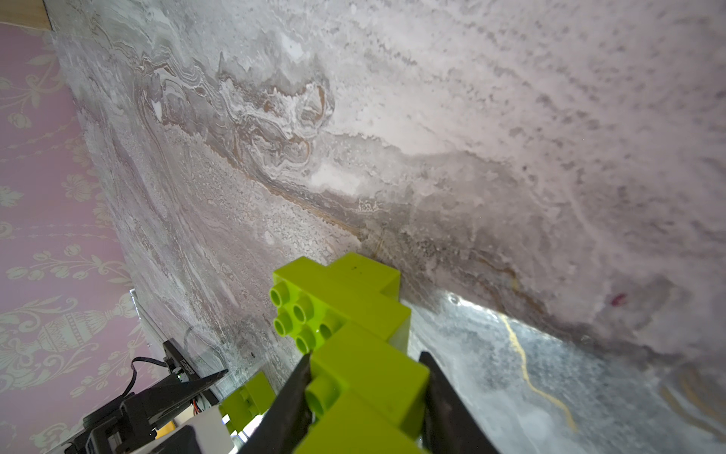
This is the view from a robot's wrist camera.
Camera frame vertical offset sign from the gripper's centerline for the lego at pixel [248, 402] = down
gripper tip distance to the small square lime-green studded brick at pixel [318, 297] (inches) = 1.2
forward gap from the jaw tips along the gripper's axis to the lego at pixel [248, 402] (inches) = 3.5
the lego at pixel [248, 402] offset from gripper (L/R) (inches; use signs: + is right) = -4.6
